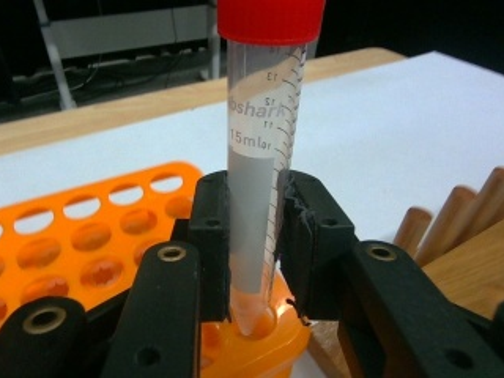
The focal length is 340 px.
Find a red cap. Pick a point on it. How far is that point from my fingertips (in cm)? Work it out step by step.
Where the fingertips would meet: pixel (255, 209), depth ≈ 11.2 cm
Red cap: pixel (276, 22), depth ≈ 5.9 cm
Ahead = object depth − fingertip depth = 5.9 − 11.2 = -5.3 cm
Right of the fingertips ≈ -0.1 cm
Down from the fingertips ≈ -3.5 cm
Straight-line distance = √(ahead² + right² + down²) = √((-5.3)² + (-0.1)² + (-3.5)²) = 6.4 cm
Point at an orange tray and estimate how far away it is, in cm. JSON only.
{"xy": [60, 244], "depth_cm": 15.2}
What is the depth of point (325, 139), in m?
0.32
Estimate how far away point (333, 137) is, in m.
0.32
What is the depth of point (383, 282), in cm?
6.2
